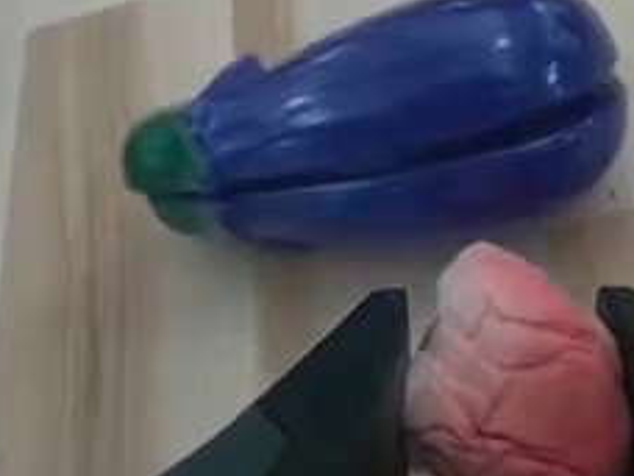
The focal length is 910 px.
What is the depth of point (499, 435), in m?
0.09
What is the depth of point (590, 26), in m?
0.12
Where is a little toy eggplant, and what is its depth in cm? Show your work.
Position in the image: (429, 129)
Edge pixels: (135, 188), (613, 74)
Apparent size = √((613 − 135)² + (188 − 74)²) = 491 px
Real size ≈ 6.9 cm
Distance = focal length × real size ÷ apparent size = 910 × 6.9 ÷ 491 = 12.8 cm
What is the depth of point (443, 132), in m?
0.12
